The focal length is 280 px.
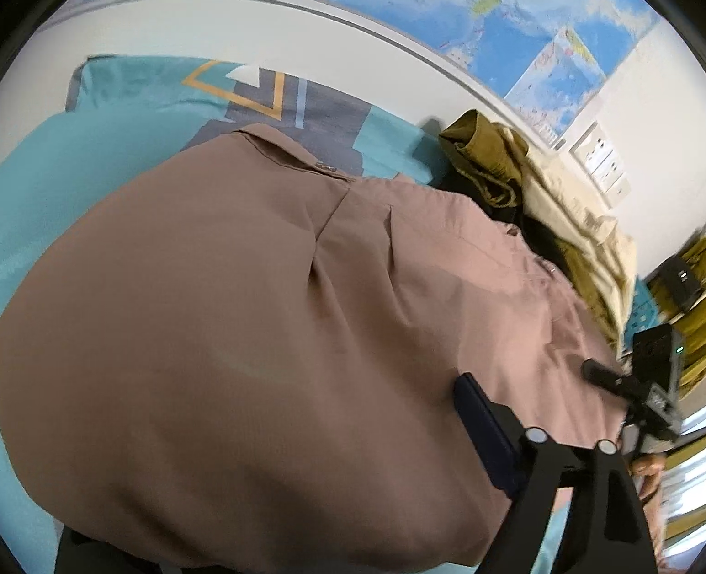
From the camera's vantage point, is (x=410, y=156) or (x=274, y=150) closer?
(x=274, y=150)

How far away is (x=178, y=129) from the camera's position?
0.624ft

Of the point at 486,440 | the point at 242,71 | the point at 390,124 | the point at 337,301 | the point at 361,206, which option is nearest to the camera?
the point at 486,440

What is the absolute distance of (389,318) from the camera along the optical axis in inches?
4.77

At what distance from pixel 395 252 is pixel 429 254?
24 millimetres

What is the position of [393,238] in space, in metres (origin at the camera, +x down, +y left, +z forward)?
(-0.026, -0.022, 0.152)

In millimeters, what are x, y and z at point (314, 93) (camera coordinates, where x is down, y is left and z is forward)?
(-229, 45, 275)

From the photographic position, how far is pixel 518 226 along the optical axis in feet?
1.03

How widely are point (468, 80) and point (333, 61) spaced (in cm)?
16.9

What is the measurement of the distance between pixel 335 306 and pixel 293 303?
0.061ft

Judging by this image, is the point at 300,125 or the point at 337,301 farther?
the point at 300,125

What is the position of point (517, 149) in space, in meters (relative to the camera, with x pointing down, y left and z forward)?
(-0.167, -0.194, 0.267)

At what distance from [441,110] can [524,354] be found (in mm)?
315

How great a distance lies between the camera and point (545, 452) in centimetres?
5.8

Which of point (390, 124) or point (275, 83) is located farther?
point (390, 124)

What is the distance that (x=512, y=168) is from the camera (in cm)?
27.9

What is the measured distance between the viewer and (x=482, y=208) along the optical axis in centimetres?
31.9

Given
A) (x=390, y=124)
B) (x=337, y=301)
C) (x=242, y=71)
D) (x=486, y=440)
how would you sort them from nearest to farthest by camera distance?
1. (x=486, y=440)
2. (x=337, y=301)
3. (x=242, y=71)
4. (x=390, y=124)

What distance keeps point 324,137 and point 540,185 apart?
0.856 ft

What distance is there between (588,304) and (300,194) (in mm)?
438

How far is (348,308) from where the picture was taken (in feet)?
0.40

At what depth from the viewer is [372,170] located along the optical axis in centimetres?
27.9

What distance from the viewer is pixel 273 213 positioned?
0.437 feet
